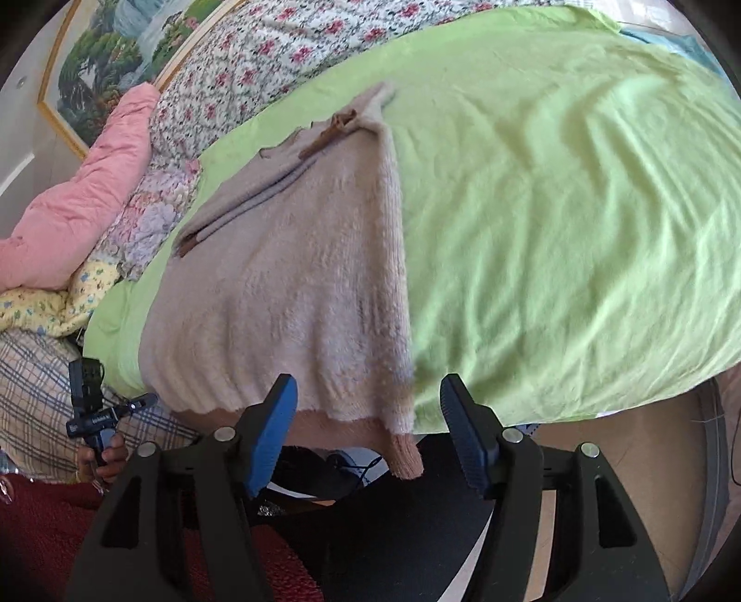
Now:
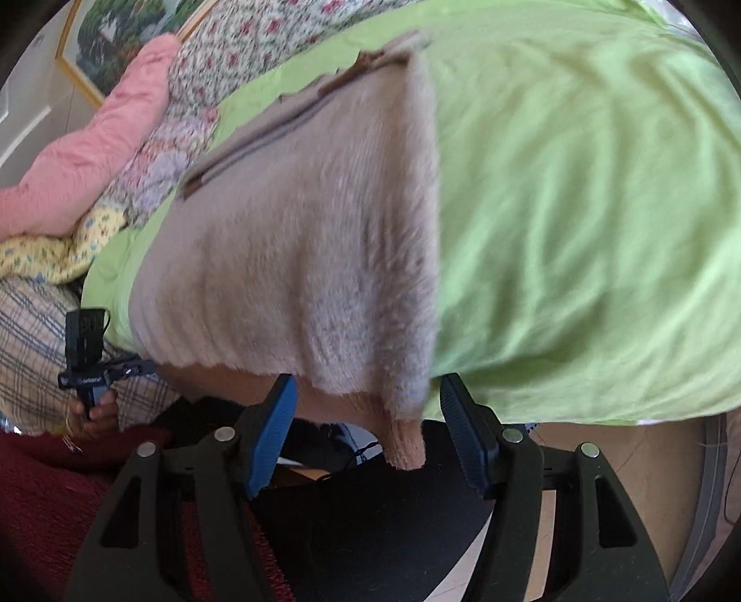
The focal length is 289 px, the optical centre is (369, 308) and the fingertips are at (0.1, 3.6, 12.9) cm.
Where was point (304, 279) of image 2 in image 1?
[319, 341]
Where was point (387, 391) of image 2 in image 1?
[385, 414]
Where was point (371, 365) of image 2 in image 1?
[372, 397]
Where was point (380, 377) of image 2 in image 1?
[379, 404]
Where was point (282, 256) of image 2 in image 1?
[301, 326]
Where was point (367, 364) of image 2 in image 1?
[369, 396]
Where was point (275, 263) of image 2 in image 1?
[295, 331]
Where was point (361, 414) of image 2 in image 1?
[366, 435]
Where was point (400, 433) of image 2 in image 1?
[399, 445]
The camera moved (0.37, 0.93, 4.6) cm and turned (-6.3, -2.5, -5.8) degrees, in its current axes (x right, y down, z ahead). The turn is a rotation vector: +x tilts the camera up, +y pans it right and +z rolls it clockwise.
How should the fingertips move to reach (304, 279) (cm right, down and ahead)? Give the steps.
Same point in image 1: (319, 341)
Lens distortion: small
Without the rotation = (319, 341) rotated by (6.3, 2.5, 5.8) degrees = (331, 305)
Shift in x = 331 − 304 = 27 px
Pixels from centre = 331 − 369 = -38 px
Depth = (focal length × move right − pixels from centre × move ahead) ÷ shift = (289 × 0.37 − (-38) × 4.6) ÷ 27 = (106.93 − (-174.8)) ÷ 27 = 281.73 ÷ 27 = 10.4 cm
Right of the camera = (x − centre x) × depth ÷ focal length = (304 − 369) × 10.4 ÷ 289 = -2.3 cm
Down from the camera = (y − centre y) × depth ÷ focal length = (279 − 308) × 10.4 ÷ 289 = -1.0 cm
From the fingertips = (right, down, depth) − fingertips = (-2.3, -1.0, 10.4) − (0.1, 3.6, 12.9) = (-2.4, -4.6, -2.5) cm
Between the fingers? no
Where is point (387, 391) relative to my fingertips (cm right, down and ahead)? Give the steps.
Same point in image 1: (385, 414)
Lens distortion: too large to triangulate
Depth ≈ 11.1 cm
Right of the camera = (x − centre x) × depth ÷ focal length = (387 − 369) × 11.1 ÷ 289 = 0.7 cm
Down from the camera = (y − centre y) × depth ÷ focal length = (391 − 308) × 11.1 ÷ 289 = 3.2 cm
From the fingertips = (right, down, depth) − fingertips = (0.7, 3.2, 11.1) − (0.1, 3.6, 12.9) = (0.6, -0.4, -1.8) cm
Between the fingers? yes
